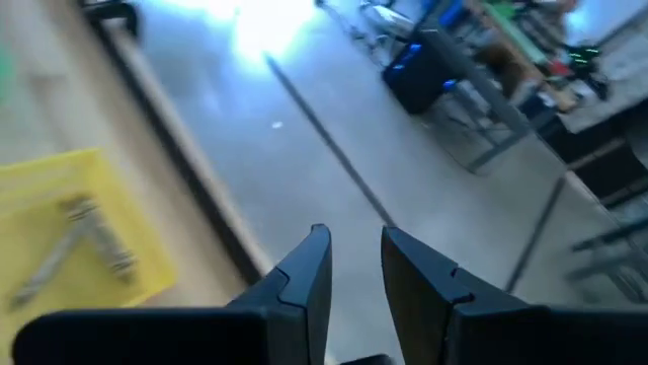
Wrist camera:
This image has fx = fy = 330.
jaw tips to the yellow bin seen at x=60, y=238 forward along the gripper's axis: 6.5 inches.
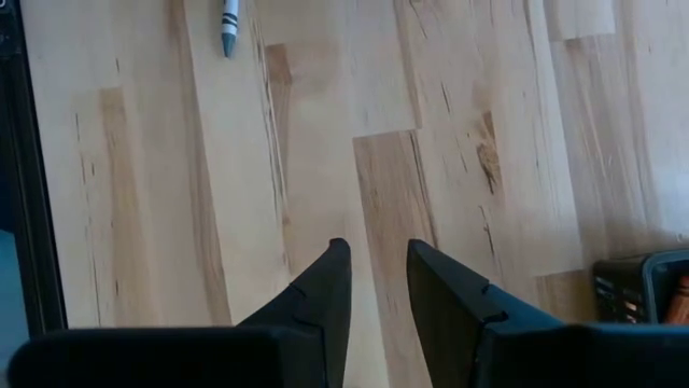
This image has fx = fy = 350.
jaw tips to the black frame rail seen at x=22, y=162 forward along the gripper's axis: 4.0 inches.
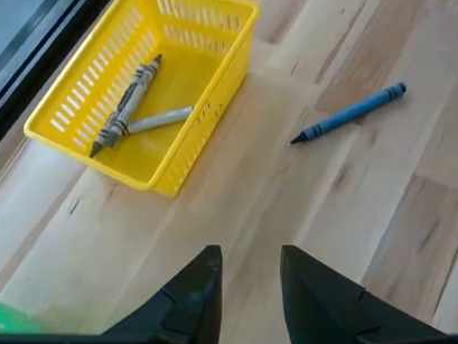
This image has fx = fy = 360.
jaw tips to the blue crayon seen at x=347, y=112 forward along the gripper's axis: 6.8 inches.
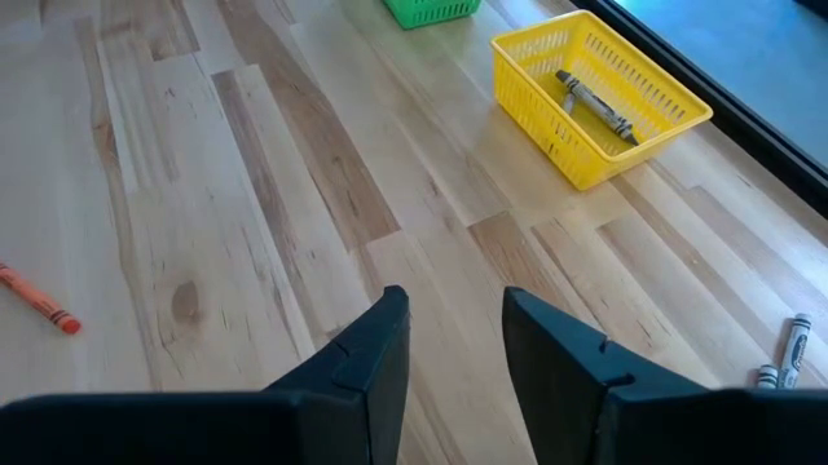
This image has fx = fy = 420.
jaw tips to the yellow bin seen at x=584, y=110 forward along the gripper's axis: 12.1 inches.
